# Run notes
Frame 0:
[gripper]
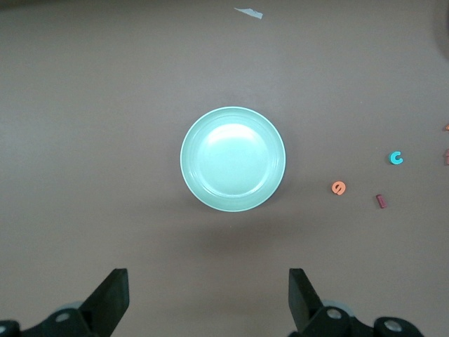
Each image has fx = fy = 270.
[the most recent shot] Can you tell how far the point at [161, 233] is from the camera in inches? about 21.8 inches
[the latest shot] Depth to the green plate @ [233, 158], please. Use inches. about 20.8 inches
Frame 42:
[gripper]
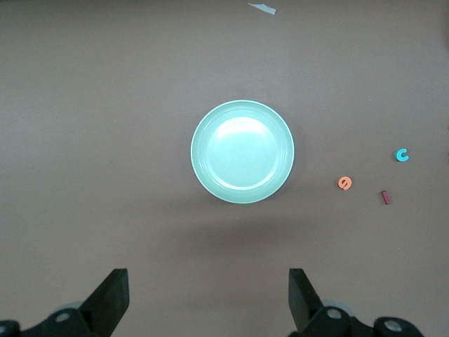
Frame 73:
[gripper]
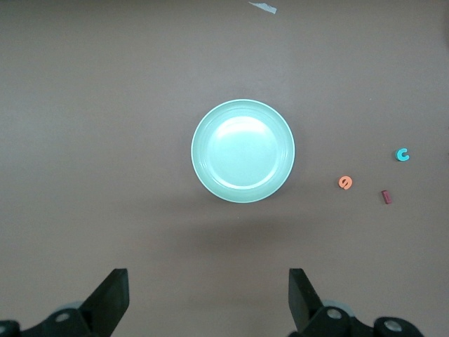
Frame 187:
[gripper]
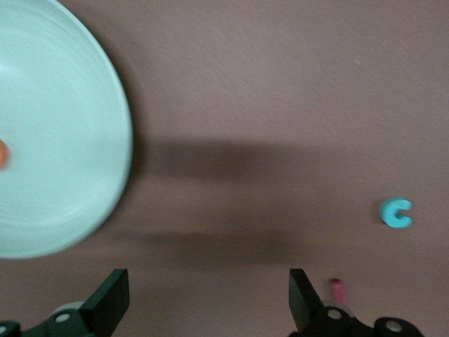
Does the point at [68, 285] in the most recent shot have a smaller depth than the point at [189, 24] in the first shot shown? yes
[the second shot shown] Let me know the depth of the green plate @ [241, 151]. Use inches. about 21.2 inches
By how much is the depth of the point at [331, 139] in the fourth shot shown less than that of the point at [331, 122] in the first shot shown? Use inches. 11.9 inches
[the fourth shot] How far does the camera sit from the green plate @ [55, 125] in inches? about 8.2 inches
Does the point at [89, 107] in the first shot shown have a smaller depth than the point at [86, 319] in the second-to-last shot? no
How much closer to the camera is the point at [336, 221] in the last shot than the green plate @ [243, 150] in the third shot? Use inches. 12.1 inches
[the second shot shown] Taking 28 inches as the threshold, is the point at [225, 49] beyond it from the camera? no
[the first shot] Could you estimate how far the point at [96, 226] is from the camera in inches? about 22.0 inches
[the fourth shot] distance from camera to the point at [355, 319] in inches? about 4.1 inches
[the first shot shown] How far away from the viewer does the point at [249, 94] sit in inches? about 20.5 inches
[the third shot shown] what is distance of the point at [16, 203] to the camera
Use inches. about 22.6 inches
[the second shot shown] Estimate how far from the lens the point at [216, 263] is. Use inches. about 22.5 inches
